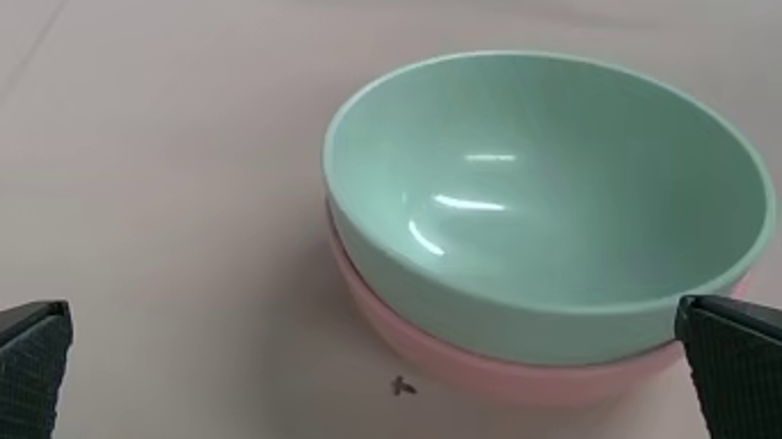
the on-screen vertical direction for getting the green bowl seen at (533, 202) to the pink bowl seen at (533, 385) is down
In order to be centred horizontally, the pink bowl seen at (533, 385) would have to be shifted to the left.
